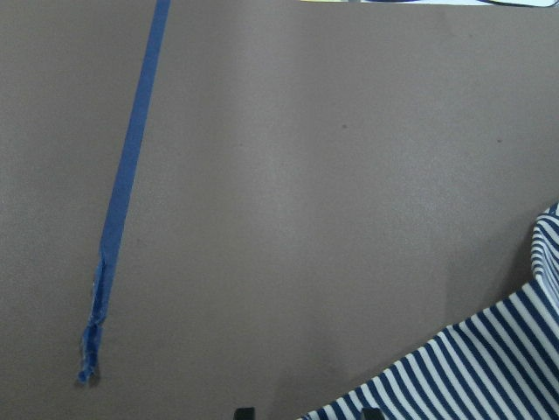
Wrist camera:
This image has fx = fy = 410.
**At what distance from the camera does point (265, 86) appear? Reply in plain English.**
Its depth is about 253 millimetres.

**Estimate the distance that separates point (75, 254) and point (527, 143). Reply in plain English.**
It's about 254 millimetres.

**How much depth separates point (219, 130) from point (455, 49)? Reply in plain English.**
My estimate is 38 millimetres.

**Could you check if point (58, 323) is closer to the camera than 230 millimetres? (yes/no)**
Yes

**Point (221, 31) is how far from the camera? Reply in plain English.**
It's roughly 276 millimetres from the lens.

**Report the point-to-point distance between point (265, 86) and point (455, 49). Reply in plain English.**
About 133 millimetres.

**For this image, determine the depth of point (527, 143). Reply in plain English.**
Estimated at 237 millimetres.

